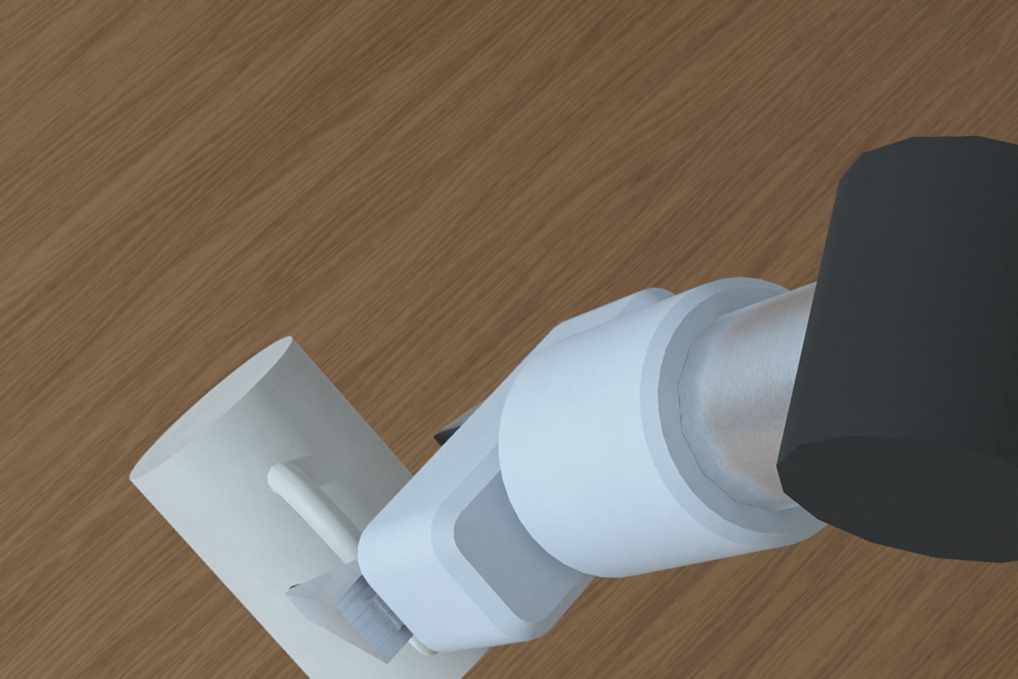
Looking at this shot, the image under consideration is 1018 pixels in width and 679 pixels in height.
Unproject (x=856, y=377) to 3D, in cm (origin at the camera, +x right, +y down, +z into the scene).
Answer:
(6.8, 0.7, 44.5)

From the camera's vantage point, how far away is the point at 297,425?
71.5 centimetres

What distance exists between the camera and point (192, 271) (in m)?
1.80

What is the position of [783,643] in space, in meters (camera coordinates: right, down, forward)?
(0.201, 0.223, 1.671)

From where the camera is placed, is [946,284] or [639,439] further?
[639,439]

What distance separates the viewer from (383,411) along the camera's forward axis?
174.8 cm

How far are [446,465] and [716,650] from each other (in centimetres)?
109.3

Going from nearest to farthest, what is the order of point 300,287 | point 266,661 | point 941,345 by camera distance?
point 941,345, point 266,661, point 300,287

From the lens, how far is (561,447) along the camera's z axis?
55.1 centimetres

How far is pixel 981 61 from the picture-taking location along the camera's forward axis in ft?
6.14

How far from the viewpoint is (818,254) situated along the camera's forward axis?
1800 millimetres

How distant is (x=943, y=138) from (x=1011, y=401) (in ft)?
0.19

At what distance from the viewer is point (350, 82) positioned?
1.87 meters

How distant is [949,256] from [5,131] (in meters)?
1.49

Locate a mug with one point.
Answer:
(284, 502)

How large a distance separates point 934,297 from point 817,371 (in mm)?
28

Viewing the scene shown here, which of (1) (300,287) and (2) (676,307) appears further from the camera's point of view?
(1) (300,287)

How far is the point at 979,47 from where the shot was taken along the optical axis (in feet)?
6.15
